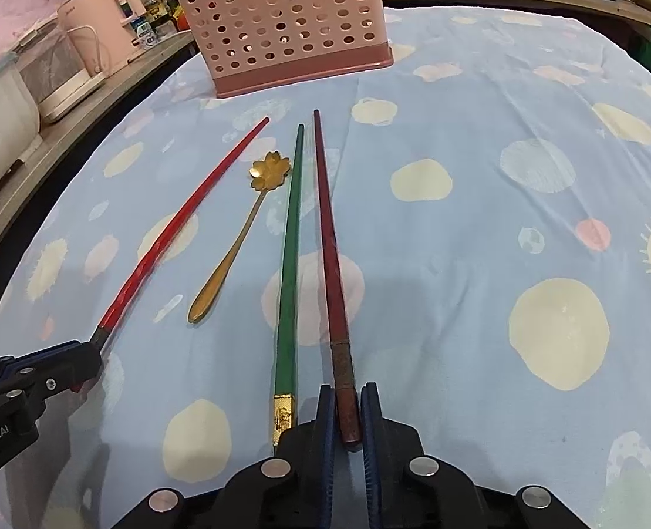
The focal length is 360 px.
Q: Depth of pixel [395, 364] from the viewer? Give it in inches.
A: Somewhere near 5 in.
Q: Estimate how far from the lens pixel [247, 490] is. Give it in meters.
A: That's 0.06 m.
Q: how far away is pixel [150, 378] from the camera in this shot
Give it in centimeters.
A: I'd say 15 cm.
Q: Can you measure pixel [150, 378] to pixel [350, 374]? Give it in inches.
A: It's about 4 in.
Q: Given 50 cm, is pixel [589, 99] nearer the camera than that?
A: yes
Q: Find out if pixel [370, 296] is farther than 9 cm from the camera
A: yes
